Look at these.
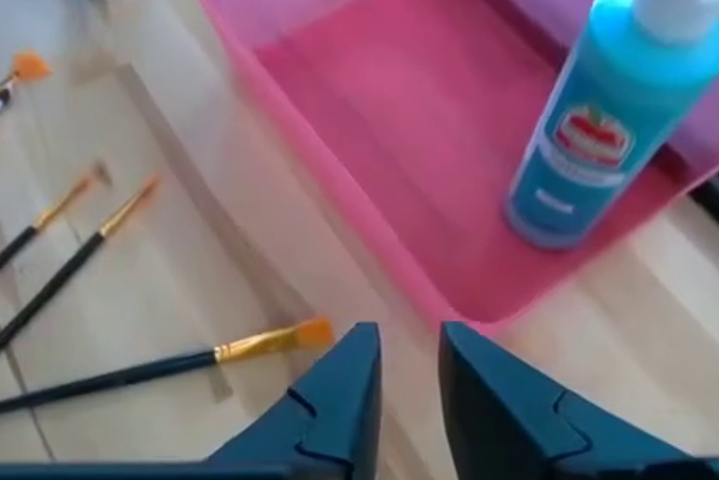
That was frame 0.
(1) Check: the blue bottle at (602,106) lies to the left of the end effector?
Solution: no
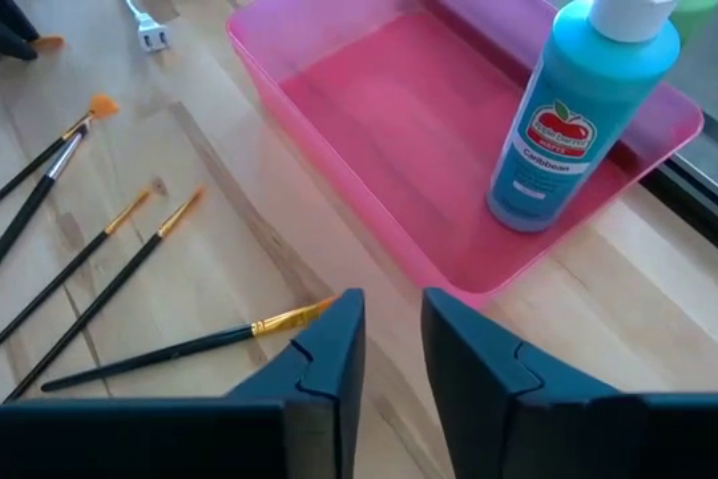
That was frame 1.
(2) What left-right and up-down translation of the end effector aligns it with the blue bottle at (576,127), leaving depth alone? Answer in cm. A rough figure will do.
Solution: right 9 cm and up 3 cm
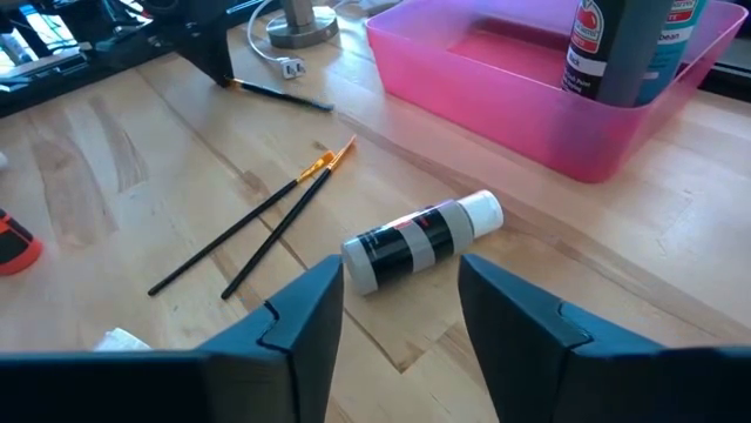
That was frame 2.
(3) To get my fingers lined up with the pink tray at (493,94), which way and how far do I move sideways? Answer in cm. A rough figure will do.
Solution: right 8 cm
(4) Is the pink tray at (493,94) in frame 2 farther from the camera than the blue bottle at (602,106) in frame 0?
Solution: yes
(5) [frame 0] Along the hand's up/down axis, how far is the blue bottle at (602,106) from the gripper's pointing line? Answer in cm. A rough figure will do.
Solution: up 4 cm
